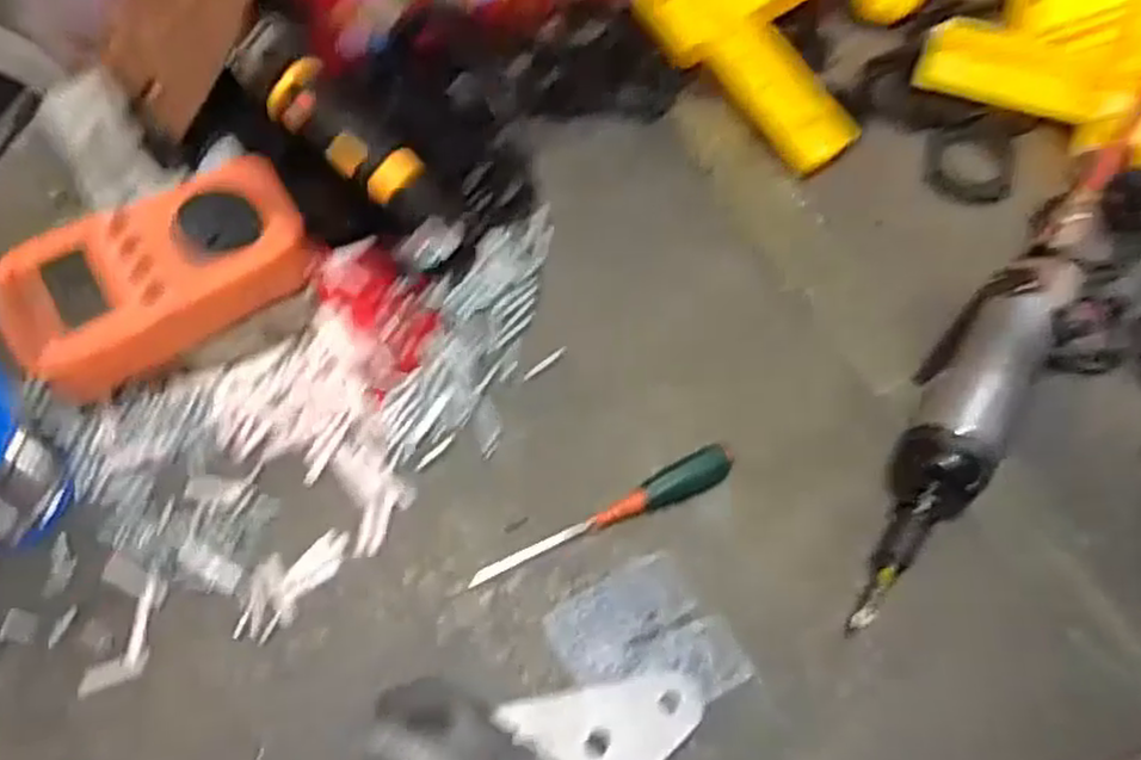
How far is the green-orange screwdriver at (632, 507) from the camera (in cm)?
39.6
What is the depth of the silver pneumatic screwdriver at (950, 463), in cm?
40.3
